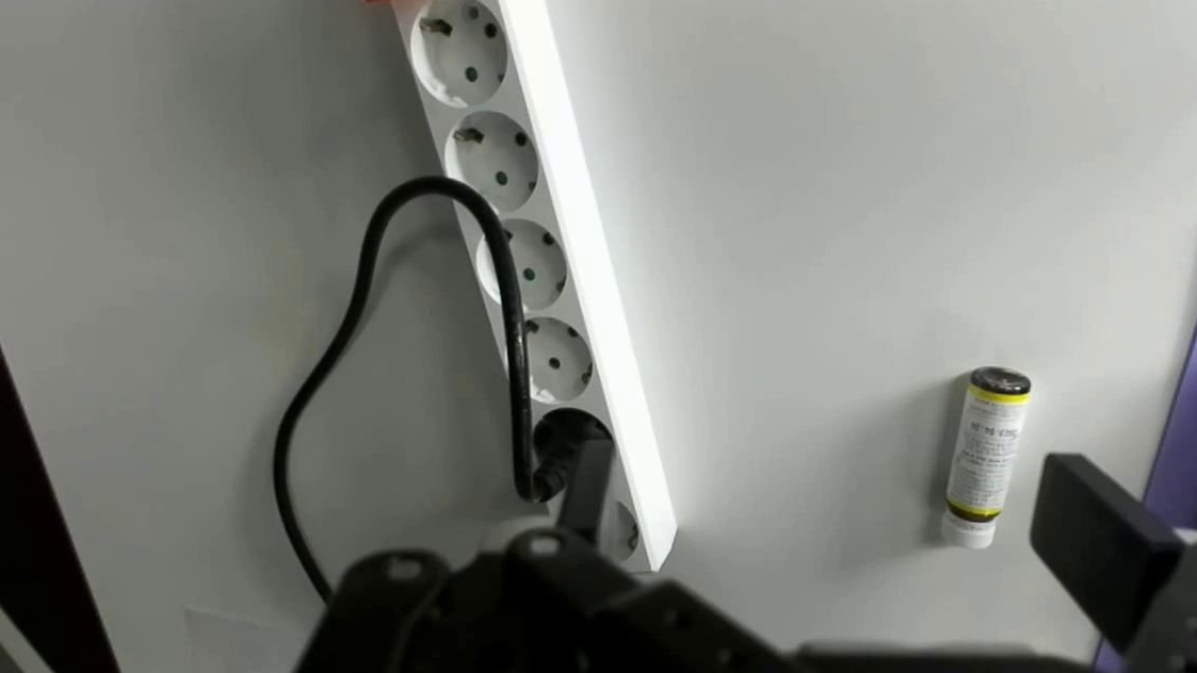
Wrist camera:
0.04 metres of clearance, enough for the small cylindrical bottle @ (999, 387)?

Yes.

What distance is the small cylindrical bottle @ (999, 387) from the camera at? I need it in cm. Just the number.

31.5

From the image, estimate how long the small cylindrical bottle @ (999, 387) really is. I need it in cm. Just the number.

8.3

